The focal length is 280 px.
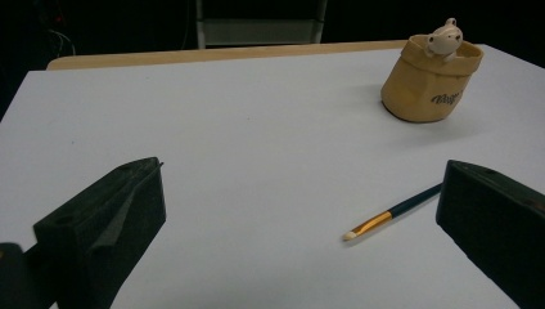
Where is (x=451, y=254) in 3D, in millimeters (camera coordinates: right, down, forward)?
(124, 69, 192)

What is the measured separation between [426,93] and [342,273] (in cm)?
21.8

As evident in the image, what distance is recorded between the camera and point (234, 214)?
0.20 metres

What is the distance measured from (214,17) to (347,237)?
1.66m

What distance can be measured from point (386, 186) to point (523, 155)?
7.01 inches

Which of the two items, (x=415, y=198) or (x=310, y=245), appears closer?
(x=310, y=245)

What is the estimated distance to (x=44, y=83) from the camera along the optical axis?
0.31 metres

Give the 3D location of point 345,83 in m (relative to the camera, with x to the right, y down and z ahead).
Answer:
(0.100, -0.100, 0.387)

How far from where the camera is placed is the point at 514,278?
6.6cm

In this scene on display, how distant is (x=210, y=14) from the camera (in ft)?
5.10

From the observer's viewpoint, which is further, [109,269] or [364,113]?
[364,113]

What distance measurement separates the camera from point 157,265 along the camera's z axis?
0.546 feet

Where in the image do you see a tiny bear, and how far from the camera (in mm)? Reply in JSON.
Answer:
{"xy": [442, 39], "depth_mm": 257}

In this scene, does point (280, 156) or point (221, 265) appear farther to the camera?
point (280, 156)

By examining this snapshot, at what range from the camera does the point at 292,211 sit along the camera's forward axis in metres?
0.21

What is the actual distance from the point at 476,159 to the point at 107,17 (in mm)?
1715

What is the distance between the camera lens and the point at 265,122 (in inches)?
11.53

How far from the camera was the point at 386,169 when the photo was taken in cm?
25.5
